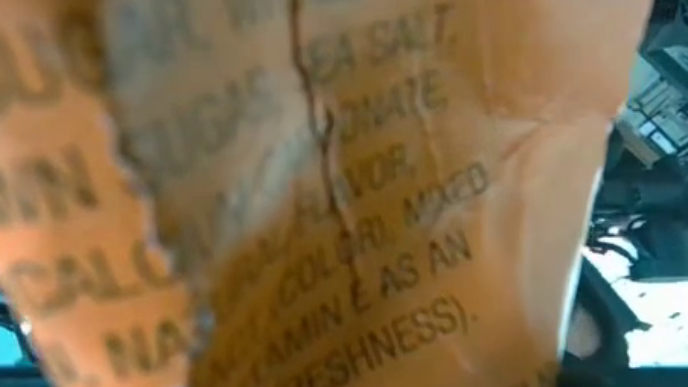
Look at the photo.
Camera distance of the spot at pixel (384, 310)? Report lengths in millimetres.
66
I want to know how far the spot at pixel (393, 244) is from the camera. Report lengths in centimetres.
6.8
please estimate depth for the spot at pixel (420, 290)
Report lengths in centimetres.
6.7
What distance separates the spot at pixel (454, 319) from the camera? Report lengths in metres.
0.067
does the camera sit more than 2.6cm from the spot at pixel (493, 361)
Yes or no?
yes
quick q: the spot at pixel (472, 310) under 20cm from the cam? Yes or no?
yes
